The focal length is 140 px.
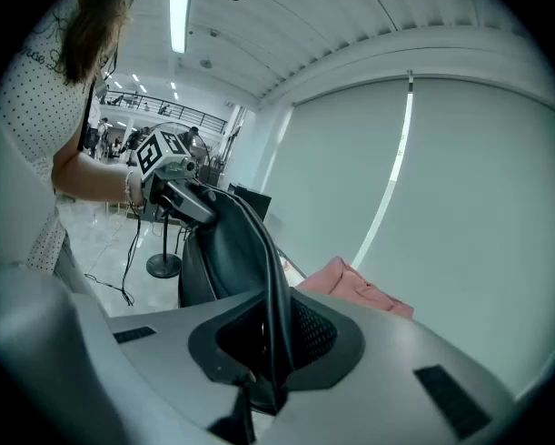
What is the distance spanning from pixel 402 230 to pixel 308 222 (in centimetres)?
76.5

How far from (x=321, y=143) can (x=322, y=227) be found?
2.713ft

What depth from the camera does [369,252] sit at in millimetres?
798

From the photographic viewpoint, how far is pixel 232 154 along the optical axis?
10.419 ft

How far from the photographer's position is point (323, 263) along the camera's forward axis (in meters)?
1.070

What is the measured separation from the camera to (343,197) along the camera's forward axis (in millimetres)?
988

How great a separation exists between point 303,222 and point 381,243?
0.703m

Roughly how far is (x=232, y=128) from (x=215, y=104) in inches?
70.96

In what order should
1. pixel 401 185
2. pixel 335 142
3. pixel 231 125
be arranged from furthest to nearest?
pixel 231 125 → pixel 335 142 → pixel 401 185

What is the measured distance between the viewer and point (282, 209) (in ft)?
5.171

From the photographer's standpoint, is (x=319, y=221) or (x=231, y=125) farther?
(x=231, y=125)

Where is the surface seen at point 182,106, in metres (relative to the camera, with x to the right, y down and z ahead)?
(-4.514, -5.396, 4.550)

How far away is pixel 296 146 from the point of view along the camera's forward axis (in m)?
1.497

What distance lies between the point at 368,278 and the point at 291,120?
2.018 metres

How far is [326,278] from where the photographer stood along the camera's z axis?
79.2 centimetres

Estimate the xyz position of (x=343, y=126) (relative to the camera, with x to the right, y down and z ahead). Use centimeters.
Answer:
(58.5, -84.5, 100.1)

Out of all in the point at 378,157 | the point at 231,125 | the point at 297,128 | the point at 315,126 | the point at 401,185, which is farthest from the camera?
the point at 231,125

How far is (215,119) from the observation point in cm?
547.1

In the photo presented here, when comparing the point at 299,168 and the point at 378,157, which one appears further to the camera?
the point at 299,168

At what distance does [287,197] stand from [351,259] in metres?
0.940

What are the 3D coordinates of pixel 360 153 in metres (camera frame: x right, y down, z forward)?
(0.628, -0.525, 0.887)

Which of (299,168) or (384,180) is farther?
(299,168)

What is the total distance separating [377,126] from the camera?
0.761 m
